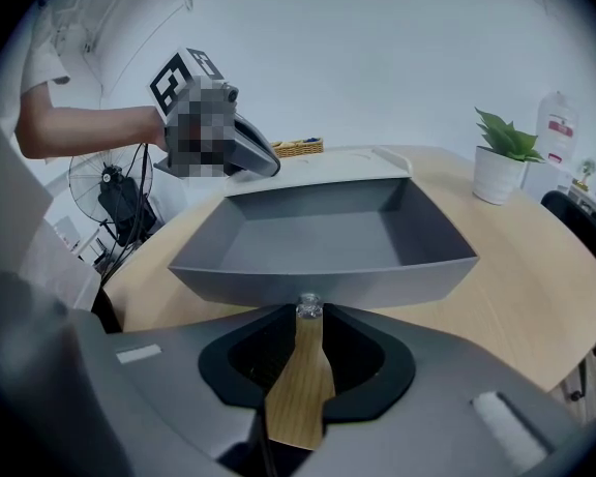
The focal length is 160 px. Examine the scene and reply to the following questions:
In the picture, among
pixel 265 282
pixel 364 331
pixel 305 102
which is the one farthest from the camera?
pixel 305 102

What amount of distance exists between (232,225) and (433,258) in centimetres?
24.4

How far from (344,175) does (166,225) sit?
0.442 meters

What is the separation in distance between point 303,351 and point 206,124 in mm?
223

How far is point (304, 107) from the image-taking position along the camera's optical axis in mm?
679

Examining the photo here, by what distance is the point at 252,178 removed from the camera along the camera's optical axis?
8.29 inches

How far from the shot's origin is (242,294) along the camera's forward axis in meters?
0.134

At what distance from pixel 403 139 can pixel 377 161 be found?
78.7 cm

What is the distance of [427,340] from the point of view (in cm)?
4.4

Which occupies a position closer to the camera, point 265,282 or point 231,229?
point 265,282

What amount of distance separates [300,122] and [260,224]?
0.801m

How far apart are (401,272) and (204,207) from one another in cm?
44.4

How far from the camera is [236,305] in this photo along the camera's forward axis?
147mm

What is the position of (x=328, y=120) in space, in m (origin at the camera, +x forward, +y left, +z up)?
(0.700, -0.156, 0.635)

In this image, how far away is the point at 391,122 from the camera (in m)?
0.620

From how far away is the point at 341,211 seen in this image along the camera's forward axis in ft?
0.691

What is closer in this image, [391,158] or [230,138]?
[230,138]

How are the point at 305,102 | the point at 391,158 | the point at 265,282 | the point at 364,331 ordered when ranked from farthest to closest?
the point at 305,102 → the point at 391,158 → the point at 265,282 → the point at 364,331

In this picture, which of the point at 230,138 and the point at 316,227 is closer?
the point at 230,138

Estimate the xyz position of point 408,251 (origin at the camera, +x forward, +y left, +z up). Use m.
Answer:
(0.145, -0.118, -0.016)

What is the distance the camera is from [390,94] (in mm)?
529

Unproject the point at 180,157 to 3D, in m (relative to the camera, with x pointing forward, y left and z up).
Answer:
(0.138, 0.131, 0.086)

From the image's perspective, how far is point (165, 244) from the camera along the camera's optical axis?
10.72 inches
